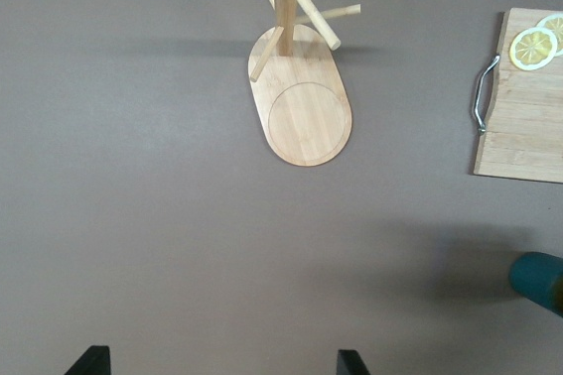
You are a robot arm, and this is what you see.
Query: Which half, top or bottom, does the handle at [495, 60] occupy after the frame is given a three-quarter turn anticlockwise?
Result: bottom
Query: If you cut the photo in half but wanted to keep the handle, which half would you keep, left or right?
Result: right
